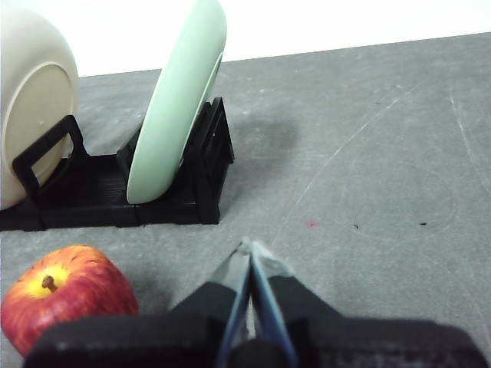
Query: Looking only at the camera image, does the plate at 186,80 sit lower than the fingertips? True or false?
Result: false
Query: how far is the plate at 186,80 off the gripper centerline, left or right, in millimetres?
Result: 43 mm left
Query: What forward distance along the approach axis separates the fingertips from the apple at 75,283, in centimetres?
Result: 4.7 cm
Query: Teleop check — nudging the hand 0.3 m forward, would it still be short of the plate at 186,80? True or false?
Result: false
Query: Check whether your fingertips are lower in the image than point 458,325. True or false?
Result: false
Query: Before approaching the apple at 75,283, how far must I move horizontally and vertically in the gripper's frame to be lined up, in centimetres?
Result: 9.9 cm left, 5.1 cm down
